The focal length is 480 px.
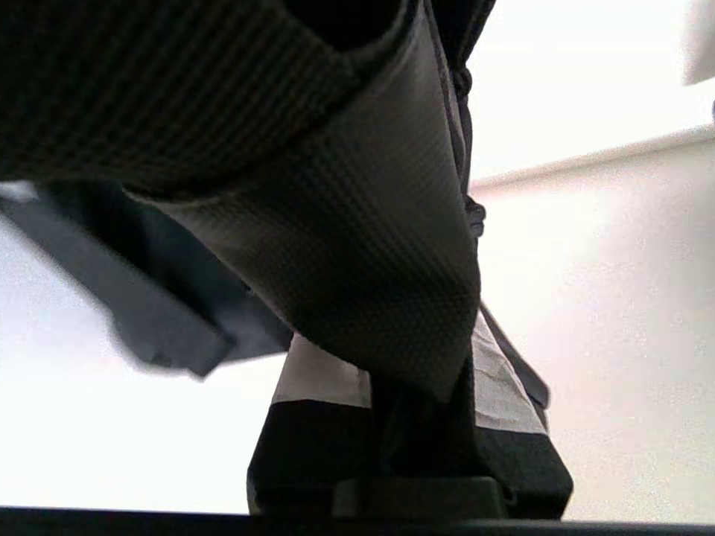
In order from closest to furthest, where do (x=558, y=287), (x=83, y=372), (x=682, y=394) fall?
(x=682, y=394), (x=558, y=287), (x=83, y=372)

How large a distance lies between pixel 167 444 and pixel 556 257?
0.483 metres

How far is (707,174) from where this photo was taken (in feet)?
1.696

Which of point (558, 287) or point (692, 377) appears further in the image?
point (558, 287)

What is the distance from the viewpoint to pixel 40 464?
1.988 feet

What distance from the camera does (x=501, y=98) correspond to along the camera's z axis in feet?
1.684

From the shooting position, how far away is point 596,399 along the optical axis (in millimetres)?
423

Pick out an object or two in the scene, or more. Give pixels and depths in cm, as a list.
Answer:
- white wardrobe board (649, 313): 45.4 cm

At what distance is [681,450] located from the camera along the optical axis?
1.300 ft

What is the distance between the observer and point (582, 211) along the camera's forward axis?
55.5cm

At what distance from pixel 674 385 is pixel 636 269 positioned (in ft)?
0.418

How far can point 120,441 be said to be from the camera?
1.872ft

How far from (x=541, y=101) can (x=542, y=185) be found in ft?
0.370

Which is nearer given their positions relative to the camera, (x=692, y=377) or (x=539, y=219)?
(x=692, y=377)

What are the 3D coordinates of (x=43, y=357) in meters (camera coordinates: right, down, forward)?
(-0.473, 0.135, 0.698)

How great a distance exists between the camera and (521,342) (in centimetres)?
48.5

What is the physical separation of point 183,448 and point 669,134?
0.642m

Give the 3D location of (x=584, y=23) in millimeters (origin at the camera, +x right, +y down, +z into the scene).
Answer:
(211, -228, 453)
